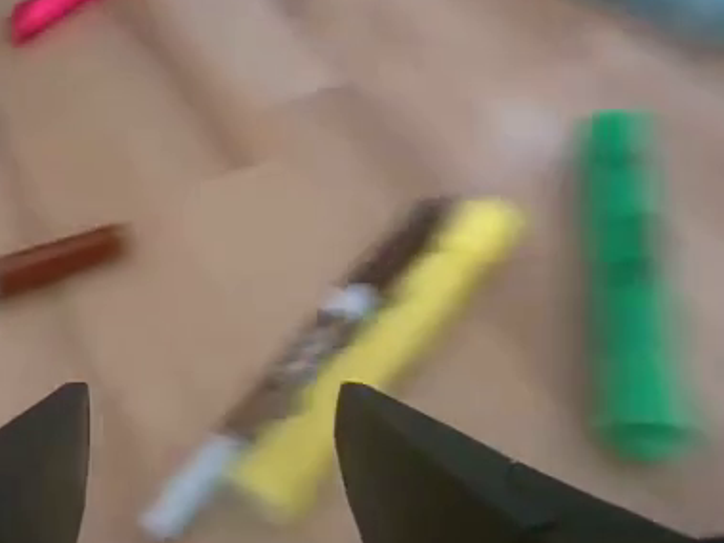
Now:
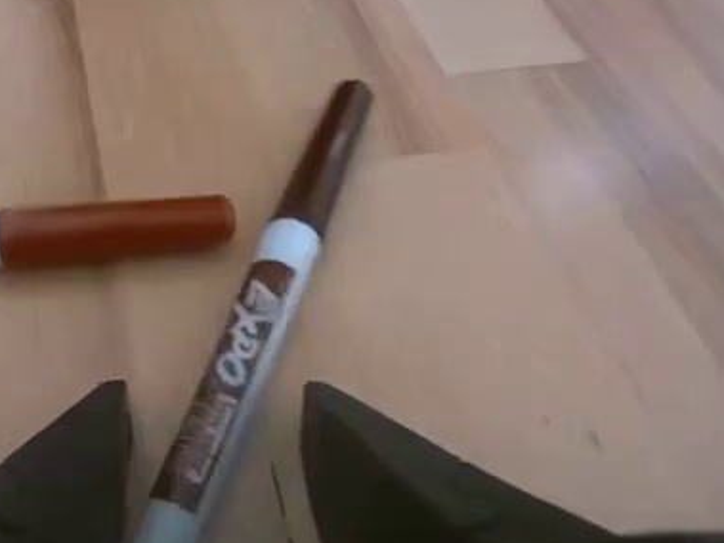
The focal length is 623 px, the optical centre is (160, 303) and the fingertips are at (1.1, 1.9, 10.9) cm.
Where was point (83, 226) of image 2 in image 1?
[38, 259]
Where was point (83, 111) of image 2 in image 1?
[16, 195]
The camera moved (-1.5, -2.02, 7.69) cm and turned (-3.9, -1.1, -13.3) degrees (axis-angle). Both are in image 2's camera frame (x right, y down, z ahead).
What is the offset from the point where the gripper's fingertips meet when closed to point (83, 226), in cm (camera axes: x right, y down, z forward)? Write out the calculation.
Same point in image 1: (38, 259)
Lens distortion: small
Corrected for the turn = (38, 259) rotated by (3.9, 1.1, 13.3) degrees = (68, 191)
Parallax in y = 191 - 226 = -35 px
Pixels from centre = 191 - 303 = -112 px
Depth = (focal length * move down - pixels from centre * move ahead) / parallax = (623 * (-2.02) - (-112) * 7.69) / (-35) = (-1258.46 - (-861.28)) / (-35) = -397.18 / (-35) = 11.3 cm
Right of the camera = (x - centre x) * depth / focal length = (83 - 160) * 11.3 / 623 = -1.4 cm
Down from the camera = (y - centre y) * depth / focal length = (226 - 303) * 11.3 / 623 = -1.4 cm
From the fingertips = (right, down, depth) - fingertips = (-1.4, -1.4, 11.3) - (1.1, 1.9, 10.9) = (-2.5, -3.3, 0.4) cm
Would closing now pinch that exact spot? no
